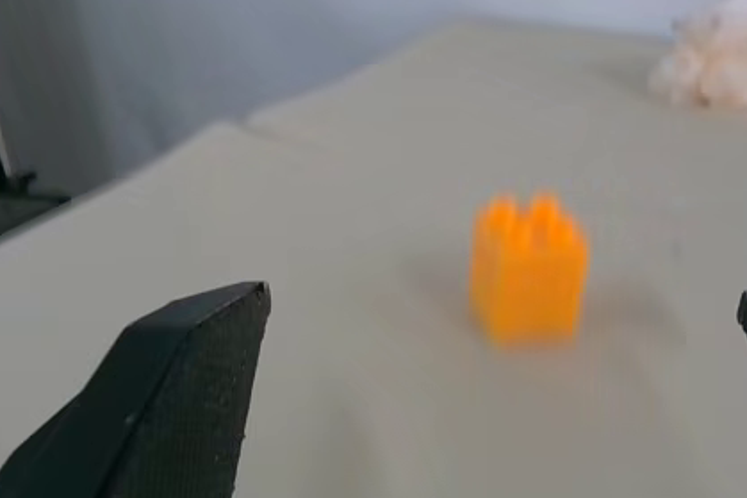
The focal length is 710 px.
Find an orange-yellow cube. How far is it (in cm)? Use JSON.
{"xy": [526, 270], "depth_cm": 22.6}
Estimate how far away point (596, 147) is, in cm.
40.3
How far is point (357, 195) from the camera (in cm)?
32.5
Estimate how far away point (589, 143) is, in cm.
40.9
